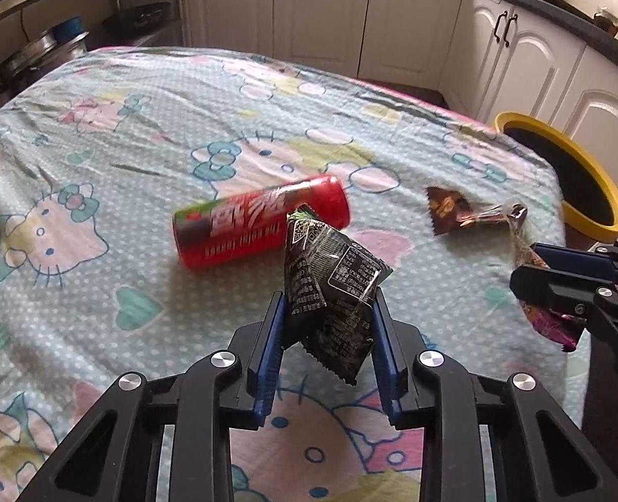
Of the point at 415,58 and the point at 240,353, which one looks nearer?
the point at 240,353

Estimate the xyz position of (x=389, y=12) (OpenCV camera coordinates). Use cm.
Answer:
(34.1, -103.1, 103.2)

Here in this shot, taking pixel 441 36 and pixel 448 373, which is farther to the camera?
pixel 441 36

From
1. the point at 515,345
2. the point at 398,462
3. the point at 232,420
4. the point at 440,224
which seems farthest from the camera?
the point at 440,224

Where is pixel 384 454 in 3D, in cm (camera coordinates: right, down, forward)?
(3.1, 8.9, 11.2)

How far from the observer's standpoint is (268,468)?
4.20 inches

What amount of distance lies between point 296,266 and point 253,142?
149 mm

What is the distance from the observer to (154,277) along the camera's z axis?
156 mm

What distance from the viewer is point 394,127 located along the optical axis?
0.26 m

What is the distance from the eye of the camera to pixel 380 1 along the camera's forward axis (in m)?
0.99

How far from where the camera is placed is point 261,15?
1085 millimetres

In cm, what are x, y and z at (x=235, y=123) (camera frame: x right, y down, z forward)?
(-6.1, -10.5, 23.8)

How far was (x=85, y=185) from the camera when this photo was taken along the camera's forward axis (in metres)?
0.19

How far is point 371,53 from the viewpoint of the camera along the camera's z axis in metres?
1.22

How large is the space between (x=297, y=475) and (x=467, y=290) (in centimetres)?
13.2

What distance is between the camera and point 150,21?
0.89 metres

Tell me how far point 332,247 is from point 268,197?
55 millimetres

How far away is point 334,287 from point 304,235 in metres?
0.02

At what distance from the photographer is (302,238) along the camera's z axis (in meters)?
0.12

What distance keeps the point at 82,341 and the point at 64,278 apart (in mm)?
47

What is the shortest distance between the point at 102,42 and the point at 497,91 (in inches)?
60.94

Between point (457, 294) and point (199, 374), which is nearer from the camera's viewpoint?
point (199, 374)

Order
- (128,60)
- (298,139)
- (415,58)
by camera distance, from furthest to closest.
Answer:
1. (415,58)
2. (128,60)
3. (298,139)
